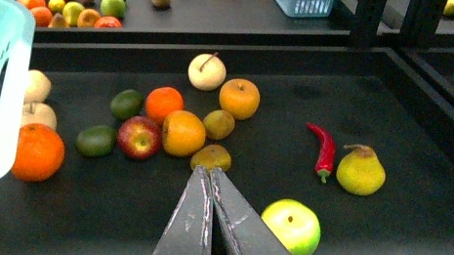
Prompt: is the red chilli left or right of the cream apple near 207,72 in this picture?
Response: right

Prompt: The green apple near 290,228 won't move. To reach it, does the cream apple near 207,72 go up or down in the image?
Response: down

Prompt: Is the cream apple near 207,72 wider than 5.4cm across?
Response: yes

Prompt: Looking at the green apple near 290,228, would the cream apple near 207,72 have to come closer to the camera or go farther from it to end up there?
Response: closer

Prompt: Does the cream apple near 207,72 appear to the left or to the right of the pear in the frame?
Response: left

